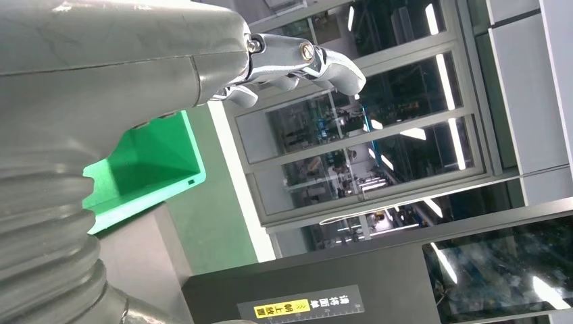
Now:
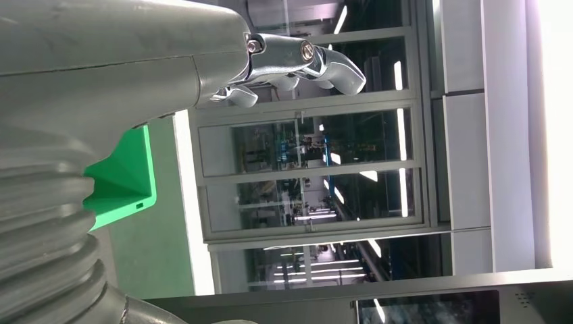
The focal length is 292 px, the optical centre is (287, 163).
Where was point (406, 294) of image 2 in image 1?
[485, 229]
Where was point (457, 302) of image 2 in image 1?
[549, 231]
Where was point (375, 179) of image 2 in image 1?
[423, 137]
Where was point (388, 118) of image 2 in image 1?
[427, 68]
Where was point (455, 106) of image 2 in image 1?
[505, 37]
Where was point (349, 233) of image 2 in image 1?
[404, 195]
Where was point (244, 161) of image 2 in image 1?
[285, 143]
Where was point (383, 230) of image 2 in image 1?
[440, 187]
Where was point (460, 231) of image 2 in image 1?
[531, 174]
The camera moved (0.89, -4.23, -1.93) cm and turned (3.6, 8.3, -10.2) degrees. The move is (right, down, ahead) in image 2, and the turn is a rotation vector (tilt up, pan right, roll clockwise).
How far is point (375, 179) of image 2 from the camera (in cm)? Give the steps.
Match in image 1: (423, 137)
Lens distortion: small
With the camera's turn undone = (423, 137) rotated by (-3.6, -8.3, 10.2) degrees = (375, 176)
Disparity in y = 176 - 179 = -3 px, too small to triangulate
Estimated depth ~ 265.5 cm
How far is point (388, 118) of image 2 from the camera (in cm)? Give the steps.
Match in image 1: (427, 68)
Lens distortion: small
With the camera's turn undone = (427, 68) rotated by (-3.6, -8.3, 10.2) degrees = (388, 113)
Disparity in y = 113 - 118 = -5 px, too small to triangulate
Estimated depth ~ 259.4 cm
